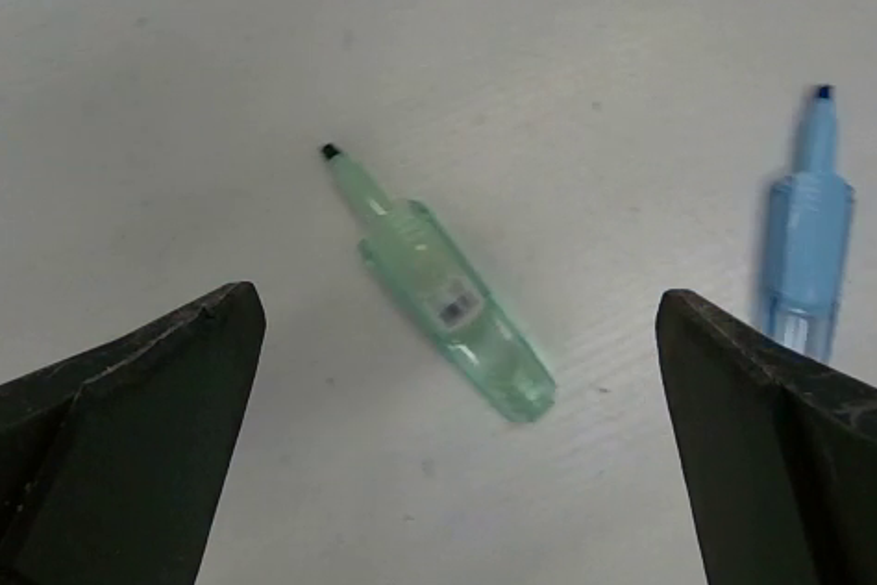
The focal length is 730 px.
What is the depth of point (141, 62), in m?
0.245
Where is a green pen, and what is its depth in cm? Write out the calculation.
Position in the image: (407, 250)
Edges: (328, 145), (535, 417)
Size in pixels = √((535 - 328)² + (417 - 145)²) = 342 px
Actual size ≈ 11.5 cm
Distance = focal length · actual size / size in pixels = 730 · 11.5 / 342 = 24.5 cm
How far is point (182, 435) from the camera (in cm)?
11.4
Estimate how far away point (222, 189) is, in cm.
24.7
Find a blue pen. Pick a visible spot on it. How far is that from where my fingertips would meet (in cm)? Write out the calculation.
Where the fingertips would meet: at (455, 303), depth ≈ 14.9 cm
Blue pen: at (811, 210), depth ≈ 24.6 cm
Forward = object depth - fingertip depth = 24.6 - 14.9 = 9.7 cm
Right of the fingertips ≈ 11.8 cm
Down from the fingertips ≈ -2.1 cm
Straight-line distance = √(forward² + right² + down²) = √(9.7² + 11.8² + (-2.1)²) = 15.4 cm
